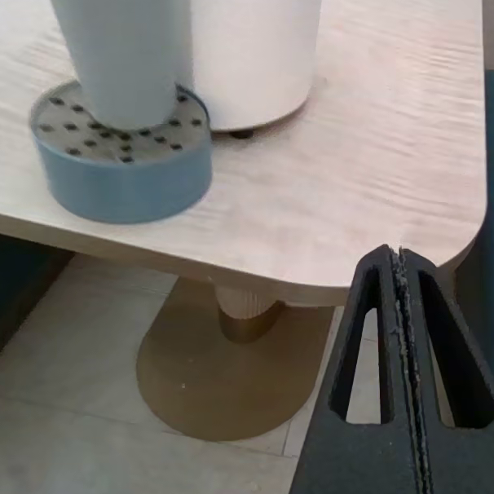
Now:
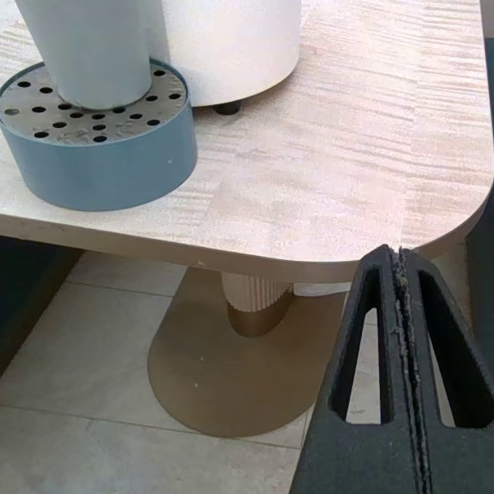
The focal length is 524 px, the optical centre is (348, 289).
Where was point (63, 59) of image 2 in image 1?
[99, 82]
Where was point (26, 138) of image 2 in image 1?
[59, 154]
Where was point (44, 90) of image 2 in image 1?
[76, 108]
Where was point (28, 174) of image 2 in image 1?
[56, 186]
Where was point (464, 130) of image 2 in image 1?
[460, 168]
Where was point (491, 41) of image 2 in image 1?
[490, 77]
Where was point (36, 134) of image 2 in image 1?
[69, 151]
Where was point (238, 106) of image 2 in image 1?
[252, 131]
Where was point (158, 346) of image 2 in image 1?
[148, 345]
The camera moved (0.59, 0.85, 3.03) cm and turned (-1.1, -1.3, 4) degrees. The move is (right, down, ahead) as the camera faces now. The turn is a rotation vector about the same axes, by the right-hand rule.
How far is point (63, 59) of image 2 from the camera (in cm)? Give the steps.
Match in image 1: (99, 82)
Lens distortion: small
With the camera's turn undone = (99, 82) rotated by (1.1, 1.3, -4) degrees = (98, 90)
Disparity in x = 98 - 63 = 35 px
Pixels from centre = 98 - 348 = -250 px
Depth = (focal length · move right - pixels from centre · move ahead) / disparity = (524 · 0.59 - (-250) · 3.03) / 35 = (309.16 - (-757.5)) / 35 = 1066.66 / 35 = 30.5 cm
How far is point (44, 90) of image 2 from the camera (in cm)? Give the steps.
Match in image 1: (76, 108)
Lens distortion: small
With the camera's turn undone = (76, 108) rotated by (1.1, 1.3, -4) degrees = (77, 118)
Disparity in x = 77 - 44 = 33 px
Pixels from centre = 77 - 348 = -271 px
Depth = (focal length · move right - pixels from centre · move ahead) / disparity = (524 · 0.59 - (-271) · 3.03) / 33 = (309.16 - (-821.13)) / 33 = 1130.29 / 33 = 34.3 cm
